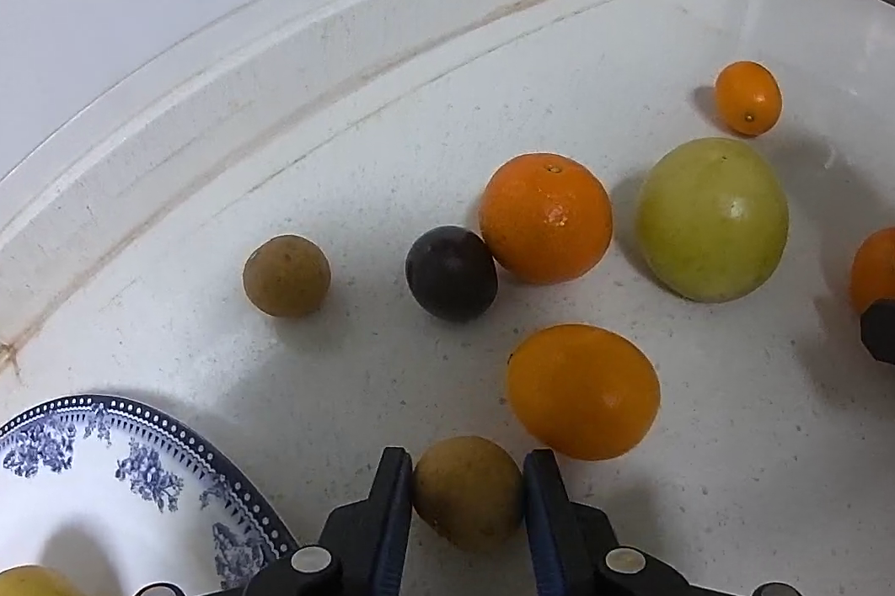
**Question:** Reading the image line by line, starting at the top like a page of text, which of the small brown fruit at 468,493 or the big green fruit at 714,215 comes later?
[A] the big green fruit
[B] the small brown fruit
**Answer:** [B]

**Question:** Would light from a torch held at the small orange fruit at 747,96 have to travel left or right across the picture to reach the small brown fruit at 468,493?
[A] right
[B] left
**Answer:** [B]

**Question:** Using a depth slice that isolates whichever of the raised ledge at 304,55 and the small brown fruit at 468,493 is nearer, would the slice contain the small brown fruit at 468,493?
[A] yes
[B] no
**Answer:** [A]

**Question:** If a robot mixed up left and right and fetched what it thought was the left one of the raised ledge at 304,55 and the small brown fruit at 468,493 in this image, which would it bring, the raised ledge at 304,55 or the small brown fruit at 468,493?
[A] the raised ledge
[B] the small brown fruit
**Answer:** [B]

**Question:** Which of the raised ledge at 304,55 or the small brown fruit at 468,493 could the wrist camera touch with a longer straight move?
[A] the small brown fruit
[B] the raised ledge
**Answer:** [B]

**Question:** Sweeping across the image from its left edge, which of the big green fruit at 714,215 or the raised ledge at 304,55 would the gripper draw level with first?
[A] the raised ledge
[B] the big green fruit
**Answer:** [A]

